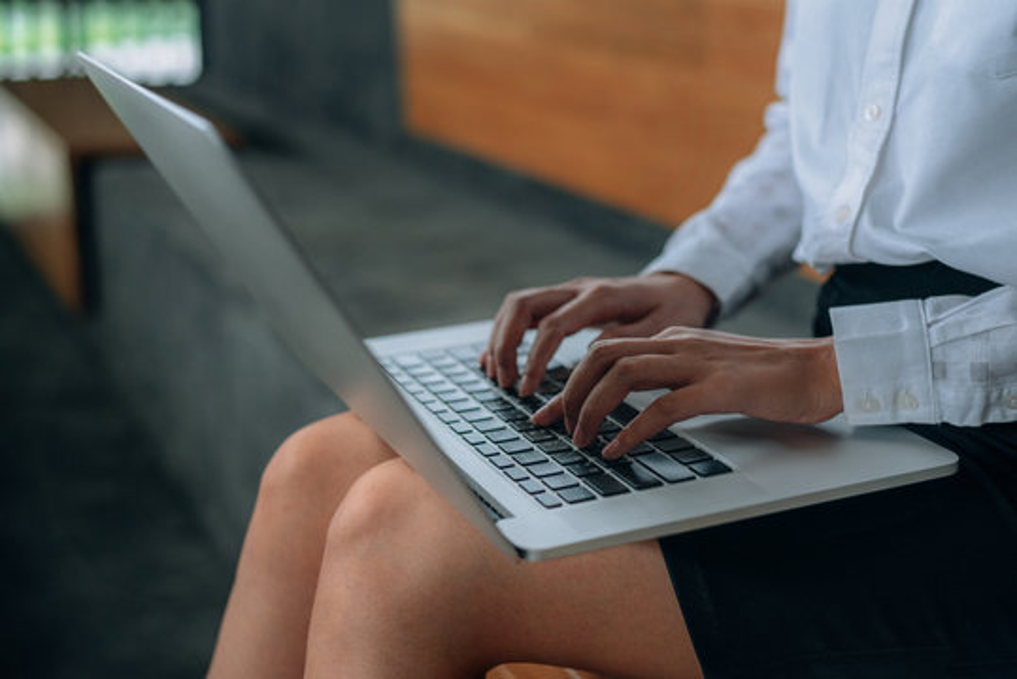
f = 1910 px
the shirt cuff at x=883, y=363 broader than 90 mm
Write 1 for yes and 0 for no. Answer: 0
